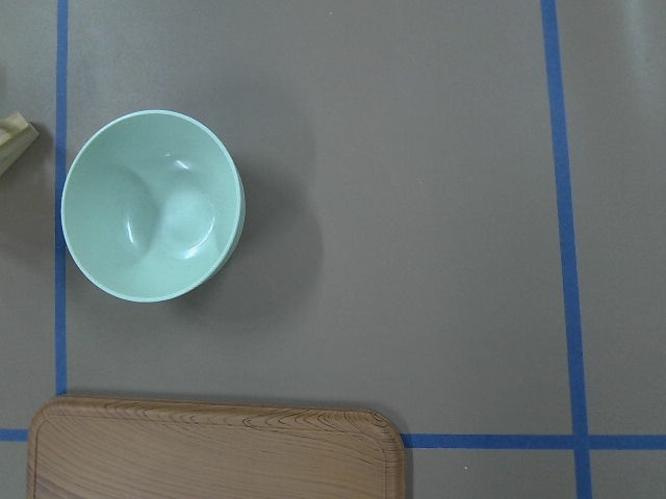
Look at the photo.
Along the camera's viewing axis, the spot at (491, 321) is 13.7 in out.
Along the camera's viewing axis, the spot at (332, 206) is 14.7 in out.
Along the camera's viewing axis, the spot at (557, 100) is 13.9 in out.
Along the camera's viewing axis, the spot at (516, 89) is 14.1 in out.
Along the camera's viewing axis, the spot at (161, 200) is 15.1 in out.
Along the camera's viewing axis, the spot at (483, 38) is 14.4 in out.
